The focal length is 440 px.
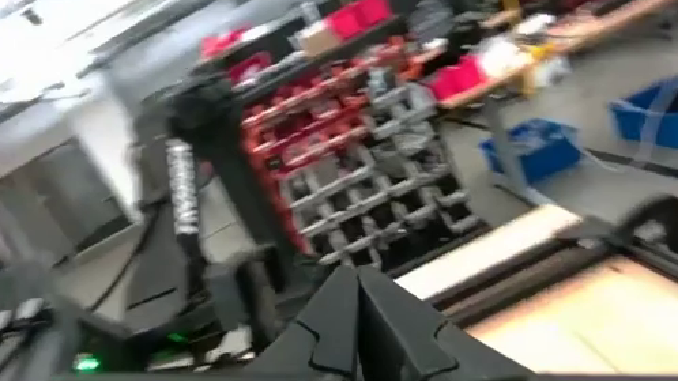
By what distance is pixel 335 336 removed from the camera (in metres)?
0.067

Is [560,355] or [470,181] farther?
[470,181]

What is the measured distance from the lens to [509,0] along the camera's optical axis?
369.2 centimetres

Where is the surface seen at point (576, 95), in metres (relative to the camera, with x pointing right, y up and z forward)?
(1.773, 0.706, 3.440)

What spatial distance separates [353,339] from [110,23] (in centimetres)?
496.3

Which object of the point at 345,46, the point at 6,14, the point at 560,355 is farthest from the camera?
the point at 6,14

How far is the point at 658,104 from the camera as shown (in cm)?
240.6

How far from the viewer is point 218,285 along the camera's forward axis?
21.6 centimetres

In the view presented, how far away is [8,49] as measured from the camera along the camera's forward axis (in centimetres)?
381.3

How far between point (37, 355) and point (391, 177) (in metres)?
2.015

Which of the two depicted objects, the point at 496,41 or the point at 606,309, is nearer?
the point at 606,309

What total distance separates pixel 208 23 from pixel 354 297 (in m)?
4.818

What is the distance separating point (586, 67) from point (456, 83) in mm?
2493

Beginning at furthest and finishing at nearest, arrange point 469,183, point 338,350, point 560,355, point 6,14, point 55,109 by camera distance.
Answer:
1. point 55,109
2. point 6,14
3. point 469,183
4. point 560,355
5. point 338,350

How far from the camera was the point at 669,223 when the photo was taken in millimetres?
537

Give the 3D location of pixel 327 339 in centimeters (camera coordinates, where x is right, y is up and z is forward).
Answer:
(-0.2, -2.3, 6.6)

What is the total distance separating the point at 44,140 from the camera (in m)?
4.524

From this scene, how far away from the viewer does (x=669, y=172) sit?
2143mm

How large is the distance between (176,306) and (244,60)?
3457 millimetres

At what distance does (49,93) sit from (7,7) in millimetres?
1187

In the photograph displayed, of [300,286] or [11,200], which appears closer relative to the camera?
[300,286]

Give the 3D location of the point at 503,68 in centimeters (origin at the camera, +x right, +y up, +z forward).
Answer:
(72.9, 54.3, 204.0)

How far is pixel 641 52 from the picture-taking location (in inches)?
142.86
